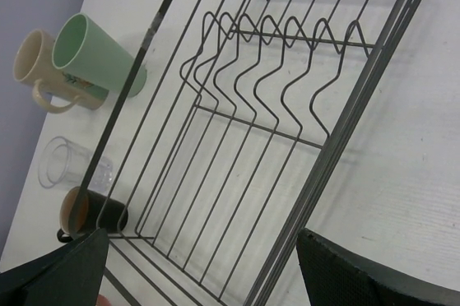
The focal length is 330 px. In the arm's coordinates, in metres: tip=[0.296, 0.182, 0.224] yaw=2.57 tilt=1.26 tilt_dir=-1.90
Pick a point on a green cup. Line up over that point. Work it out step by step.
Green cup: pixel (85, 53)
Spot straight below the gripper: (331, 260)
Gap right in the picture ≈ -0.260 m
Gap up in the picture ≈ 0.286 m
Picture right, in the arm's axes = (cos(yaw), sin(yaw)) = (cos(2.57), sin(2.57)) = (-0.841, 0.541)
Picture up, in the arm's axes = (-sin(yaw), cos(yaw)) = (-0.541, -0.841)
Move = gap right × picture right + gap up × picture up = -0.260 × (-0.841, 0.541) + 0.286 × (-0.541, -0.841) = (0.064, -0.381) m
Goal = tip + move = (0.296, 0.182) + (0.064, -0.381) = (0.360, -0.199) m
Length of the move = √(0.064² + (-0.381)²) = 0.386 m
Already lined up (within 0.02 m)? 0.386 ≥ 0.02, so no
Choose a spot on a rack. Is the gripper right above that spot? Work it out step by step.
Rack: pixel (247, 124)
Spot straight below the gripper: (331, 260)
Gap right in the picture ≈ -0.081 m
Gap up in the picture ≈ 0.170 m
Picture right, in the arm's axes = (cos(yaw), sin(yaw)) = (cos(2.57), sin(2.57)) = (-0.841, 0.541)
Picture up, in the arm's axes = (-sin(yaw), cos(yaw)) = (-0.541, -0.841)
Move = gap right × picture right + gap up × picture up = -0.081 × (-0.841, 0.541) + 0.170 × (-0.541, -0.841) = (-0.024, -0.187) m
Goal = tip + move = (0.296, 0.182) + (-0.024, -0.187) = (0.272, -0.005) m
Length of the move = √((-0.024)² + (-0.187)²) = 0.189 m
Lined up (within 0.02 m)? 0.189 ≥ 0.02, so no
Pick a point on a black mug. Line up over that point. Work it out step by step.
Black mug: pixel (91, 205)
Spot straight below the gripper: (331, 260)
Gap right in the picture ≈ -0.284 m
Gap up in the picture ≈ 0.083 m
Picture right, in the arm's axes = (cos(yaw), sin(yaw)) = (cos(2.57), sin(2.57)) = (-0.841, 0.541)
Picture up, in the arm's axes = (-sin(yaw), cos(yaw)) = (-0.541, -0.841)
Move = gap right × picture right + gap up × picture up = -0.284 × (-0.841, 0.541) + 0.083 × (-0.541, -0.841) = (0.194, -0.223) m
Goal = tip + move = (0.296, 0.182) + (0.194, -0.223) = (0.490, -0.041) m
Length of the move = √(0.194² + (-0.223)²) = 0.296 m
Already lined up (within 0.02 m)? 0.296 ≥ 0.02, so no
